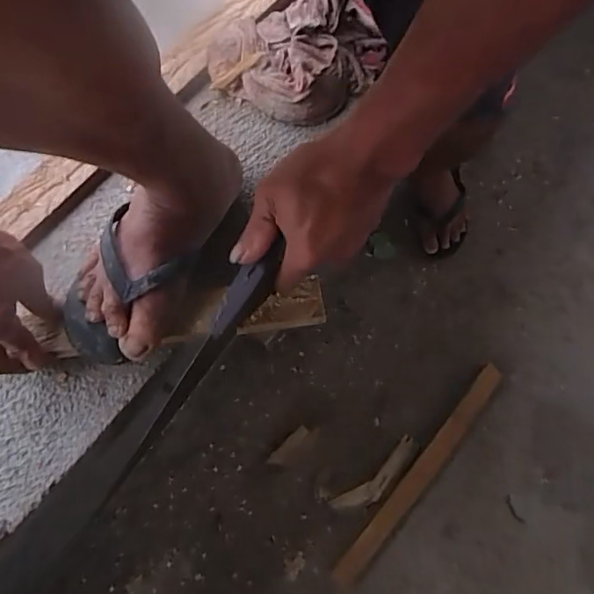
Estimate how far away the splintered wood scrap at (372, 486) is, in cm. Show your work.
Endpoints: (334, 509), (413, 440)
Actual size: about 18.2 cm
Size in the image = sqrt((413 - 334)^2 + (509 - 440)^2) = 105 px
Focal length: about 500 px
Depth = focal length * actual size / size in the image = 500 * 18.2 / 105 = 86.7 cm
